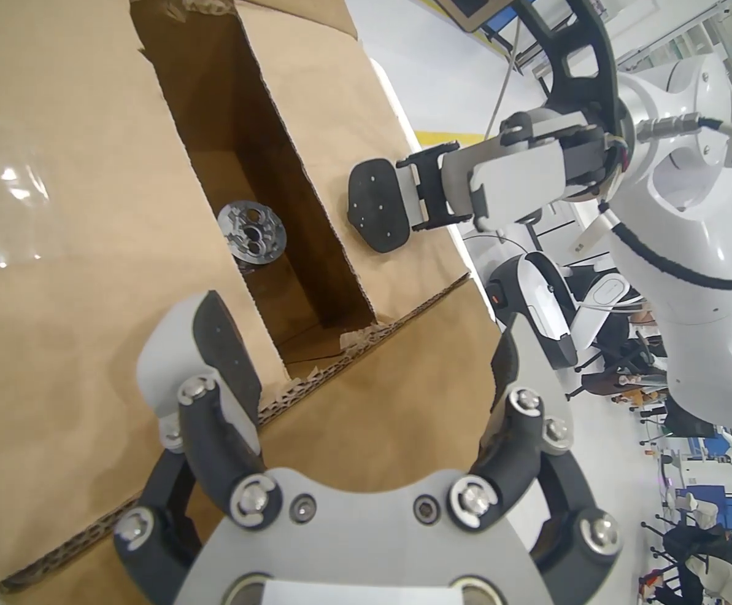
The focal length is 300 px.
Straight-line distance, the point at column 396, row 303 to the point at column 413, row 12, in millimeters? I get 3310 mm.
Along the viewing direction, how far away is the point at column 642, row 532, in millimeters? I'd estimate 2808 mm.
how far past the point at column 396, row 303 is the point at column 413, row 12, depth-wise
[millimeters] Close to 2162 mm.
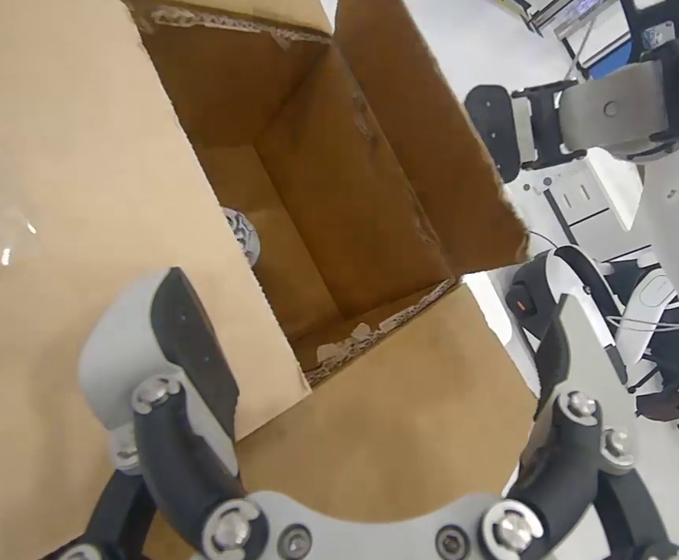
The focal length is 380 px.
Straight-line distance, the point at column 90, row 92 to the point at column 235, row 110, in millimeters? I get 195 mm.
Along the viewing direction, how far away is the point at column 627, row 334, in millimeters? I'd estimate 1583 mm.
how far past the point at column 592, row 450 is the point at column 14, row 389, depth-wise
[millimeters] Close to 58 mm.
